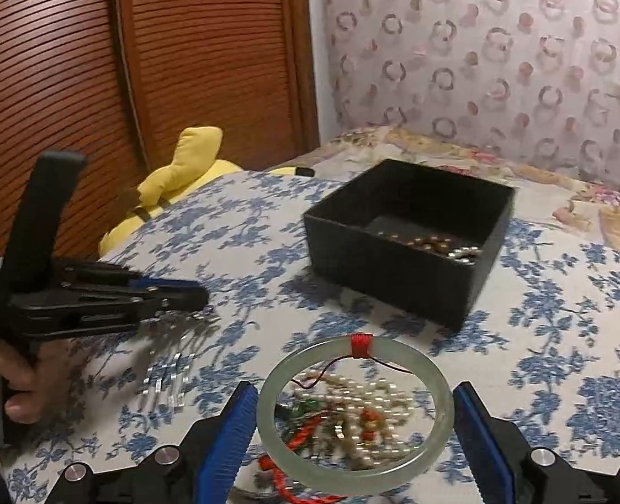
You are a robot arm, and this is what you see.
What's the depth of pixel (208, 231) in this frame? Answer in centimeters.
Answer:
37.4 centimeters.
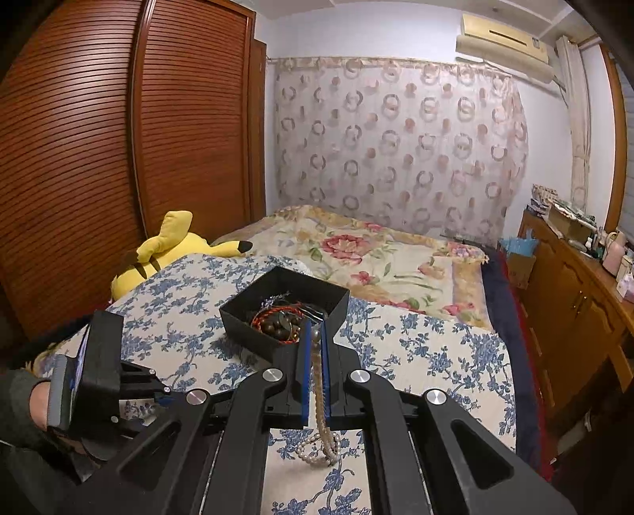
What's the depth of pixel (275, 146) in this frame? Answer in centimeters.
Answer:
220.7 centimeters.
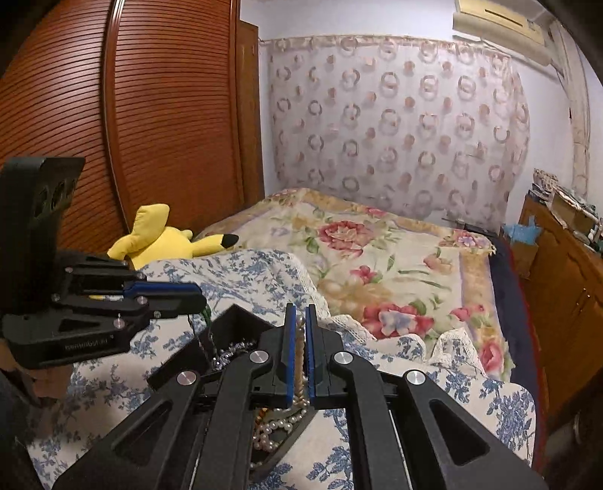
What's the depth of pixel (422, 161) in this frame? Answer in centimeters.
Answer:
157.0 centimeters.
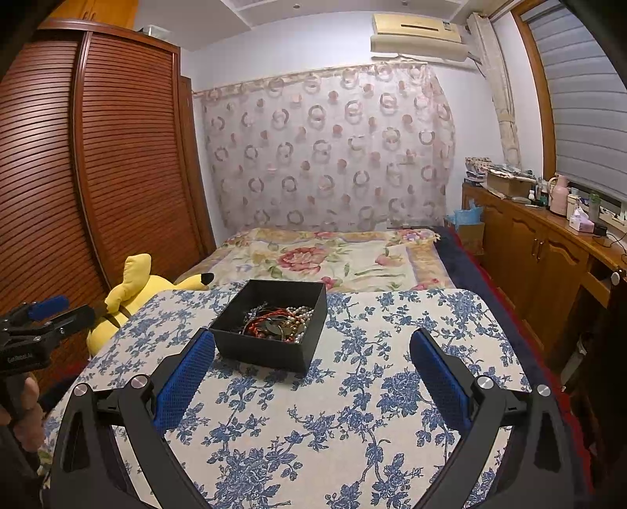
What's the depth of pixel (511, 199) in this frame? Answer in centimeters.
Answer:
116.5 centimeters.
